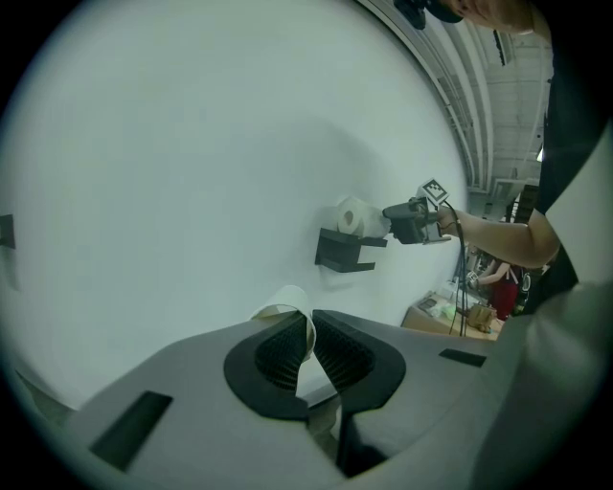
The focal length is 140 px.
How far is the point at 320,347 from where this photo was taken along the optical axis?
9.6 centimetres

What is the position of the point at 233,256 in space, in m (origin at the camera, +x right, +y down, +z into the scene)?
(-0.151, 0.025, 0.275)

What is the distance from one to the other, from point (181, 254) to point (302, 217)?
0.26 metres

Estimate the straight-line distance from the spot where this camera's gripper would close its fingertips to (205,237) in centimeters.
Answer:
24.9

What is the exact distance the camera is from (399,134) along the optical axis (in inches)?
18.53

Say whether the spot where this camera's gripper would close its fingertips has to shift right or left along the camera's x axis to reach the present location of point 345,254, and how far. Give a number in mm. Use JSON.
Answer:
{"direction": "right", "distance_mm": 105}

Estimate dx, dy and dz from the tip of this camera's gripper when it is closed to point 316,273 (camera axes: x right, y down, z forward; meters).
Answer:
(0.017, 0.028, 0.281)

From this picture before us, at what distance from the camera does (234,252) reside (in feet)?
0.90

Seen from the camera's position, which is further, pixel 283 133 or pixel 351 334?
pixel 283 133

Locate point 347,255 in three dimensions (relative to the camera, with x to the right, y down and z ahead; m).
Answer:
(0.121, 0.035, 0.429)

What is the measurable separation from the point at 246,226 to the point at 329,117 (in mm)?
347

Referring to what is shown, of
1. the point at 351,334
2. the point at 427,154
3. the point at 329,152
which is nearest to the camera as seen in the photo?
the point at 351,334

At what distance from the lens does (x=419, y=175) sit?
606 millimetres

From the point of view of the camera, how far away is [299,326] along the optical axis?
0.09 meters

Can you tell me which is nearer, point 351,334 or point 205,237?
point 351,334

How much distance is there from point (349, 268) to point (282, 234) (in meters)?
0.17

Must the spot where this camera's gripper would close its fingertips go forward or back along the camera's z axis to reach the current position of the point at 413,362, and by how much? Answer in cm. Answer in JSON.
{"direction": "back", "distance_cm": 6.9}

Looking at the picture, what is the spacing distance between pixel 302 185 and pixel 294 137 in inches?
4.39

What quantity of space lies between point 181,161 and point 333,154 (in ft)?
1.11

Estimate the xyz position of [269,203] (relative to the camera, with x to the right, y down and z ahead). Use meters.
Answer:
(-0.079, -0.084, 0.290)

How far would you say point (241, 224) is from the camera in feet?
0.89

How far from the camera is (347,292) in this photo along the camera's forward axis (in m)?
0.48

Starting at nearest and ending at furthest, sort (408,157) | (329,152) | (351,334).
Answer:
(351,334), (329,152), (408,157)

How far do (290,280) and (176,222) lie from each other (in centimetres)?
27.8

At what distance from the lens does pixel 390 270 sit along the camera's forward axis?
605mm

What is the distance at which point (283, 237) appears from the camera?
1.052ft
